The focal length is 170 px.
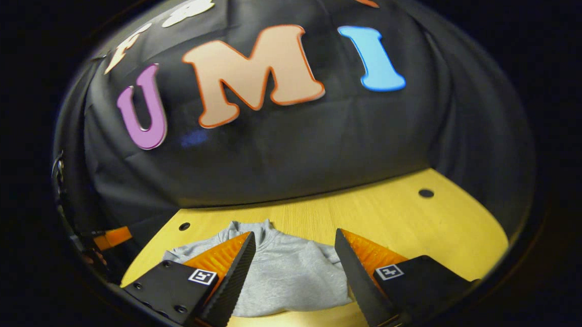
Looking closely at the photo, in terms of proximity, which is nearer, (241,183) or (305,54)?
(305,54)

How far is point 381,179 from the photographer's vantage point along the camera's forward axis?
497 millimetres

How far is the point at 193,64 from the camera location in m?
0.325

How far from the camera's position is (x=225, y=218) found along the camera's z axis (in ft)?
1.771

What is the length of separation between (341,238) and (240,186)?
0.415m

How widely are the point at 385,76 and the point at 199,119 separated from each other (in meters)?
0.566

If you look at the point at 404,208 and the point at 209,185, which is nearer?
the point at 404,208

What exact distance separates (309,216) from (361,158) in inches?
9.87

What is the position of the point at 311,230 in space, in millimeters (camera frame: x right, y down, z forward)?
(56, 209, 414)

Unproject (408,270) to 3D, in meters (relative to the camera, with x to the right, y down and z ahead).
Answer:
(0.066, 0.068, 0.053)

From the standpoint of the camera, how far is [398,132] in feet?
1.351

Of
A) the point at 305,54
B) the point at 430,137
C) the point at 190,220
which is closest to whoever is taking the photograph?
the point at 305,54

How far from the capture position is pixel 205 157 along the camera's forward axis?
0.454m

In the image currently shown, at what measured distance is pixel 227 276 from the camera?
6.9 centimetres

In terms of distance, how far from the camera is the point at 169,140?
0.410 metres

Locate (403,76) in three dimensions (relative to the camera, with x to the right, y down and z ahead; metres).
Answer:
(0.359, -0.324, 0.356)

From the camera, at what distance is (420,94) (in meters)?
0.369

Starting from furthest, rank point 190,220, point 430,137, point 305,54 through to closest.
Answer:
point 190,220, point 430,137, point 305,54

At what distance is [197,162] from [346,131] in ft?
1.512

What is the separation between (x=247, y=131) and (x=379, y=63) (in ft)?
1.513

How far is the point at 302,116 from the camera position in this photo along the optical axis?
409mm

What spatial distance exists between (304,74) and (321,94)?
0.079 metres

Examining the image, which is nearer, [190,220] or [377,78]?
[377,78]
